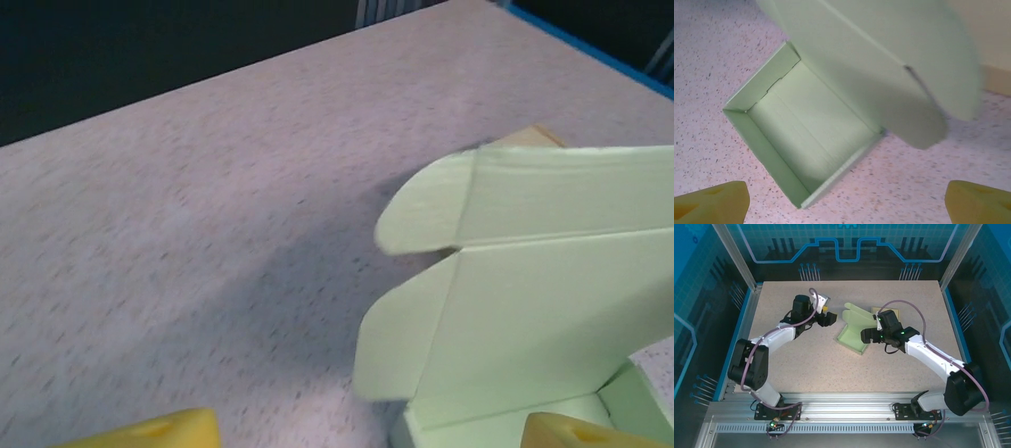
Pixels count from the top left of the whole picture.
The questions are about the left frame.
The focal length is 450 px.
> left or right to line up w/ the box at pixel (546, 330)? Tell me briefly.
Right.
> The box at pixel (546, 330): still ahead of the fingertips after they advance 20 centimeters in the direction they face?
Nope.
